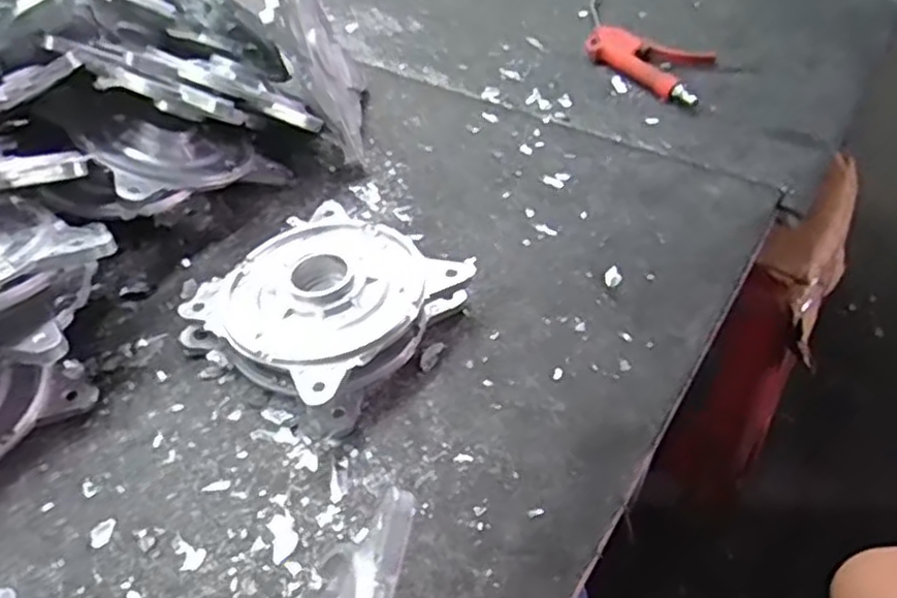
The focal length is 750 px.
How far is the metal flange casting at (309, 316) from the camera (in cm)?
52.5
